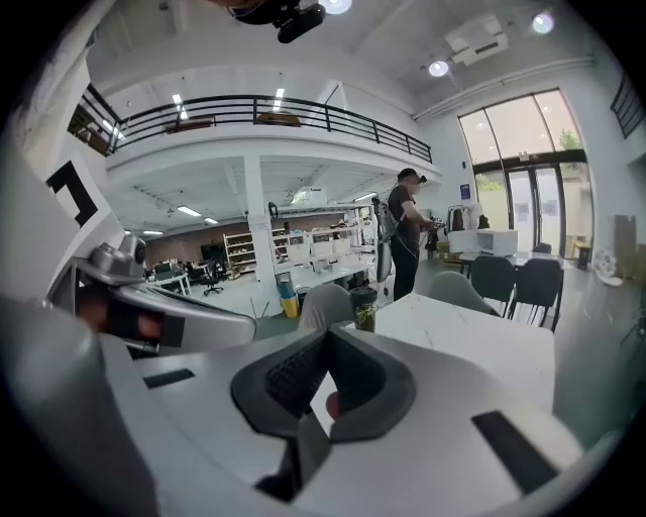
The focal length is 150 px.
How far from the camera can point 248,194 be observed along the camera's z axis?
193.4cm

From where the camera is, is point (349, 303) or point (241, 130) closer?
point (349, 303)

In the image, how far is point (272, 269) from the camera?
7.170 feet

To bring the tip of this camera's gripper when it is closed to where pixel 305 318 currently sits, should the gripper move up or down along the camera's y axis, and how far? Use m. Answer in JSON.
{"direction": "down", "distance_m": 0.317}

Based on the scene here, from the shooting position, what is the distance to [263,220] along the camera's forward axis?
6.756 feet

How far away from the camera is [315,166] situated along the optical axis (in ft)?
10.03

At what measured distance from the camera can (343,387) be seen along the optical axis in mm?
82

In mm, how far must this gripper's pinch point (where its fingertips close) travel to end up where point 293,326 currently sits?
2214

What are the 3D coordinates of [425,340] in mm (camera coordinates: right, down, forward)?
(337, 290, 425)

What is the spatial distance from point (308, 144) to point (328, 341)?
9.231 feet

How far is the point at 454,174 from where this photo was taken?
3.38 m

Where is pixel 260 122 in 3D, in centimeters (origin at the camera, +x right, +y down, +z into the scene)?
(-116.0, -236.5, 208.5)

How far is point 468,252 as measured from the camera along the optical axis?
1.33 meters

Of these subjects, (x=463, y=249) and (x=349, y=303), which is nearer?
(x=349, y=303)

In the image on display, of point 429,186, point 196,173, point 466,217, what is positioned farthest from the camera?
point 429,186

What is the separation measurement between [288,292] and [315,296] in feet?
4.25

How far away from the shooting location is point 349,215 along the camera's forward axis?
3.47m

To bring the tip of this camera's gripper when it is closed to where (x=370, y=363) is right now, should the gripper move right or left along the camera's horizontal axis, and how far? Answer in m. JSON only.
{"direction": "right", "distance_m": 0.029}

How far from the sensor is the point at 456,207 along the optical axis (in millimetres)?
3396

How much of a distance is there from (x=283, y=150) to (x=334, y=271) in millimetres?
2270

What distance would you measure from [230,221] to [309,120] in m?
4.83

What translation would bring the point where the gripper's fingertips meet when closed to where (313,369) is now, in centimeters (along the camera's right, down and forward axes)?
(-0.1, 2.0, -2.1)

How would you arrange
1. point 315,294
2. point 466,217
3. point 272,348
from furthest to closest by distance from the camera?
point 466,217, point 315,294, point 272,348

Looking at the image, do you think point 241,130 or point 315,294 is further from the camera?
point 241,130

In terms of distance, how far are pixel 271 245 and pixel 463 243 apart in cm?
251.9

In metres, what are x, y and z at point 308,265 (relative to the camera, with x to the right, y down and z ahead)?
(-0.341, 0.183, 2.907)

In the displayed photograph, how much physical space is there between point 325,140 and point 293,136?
56.1cm
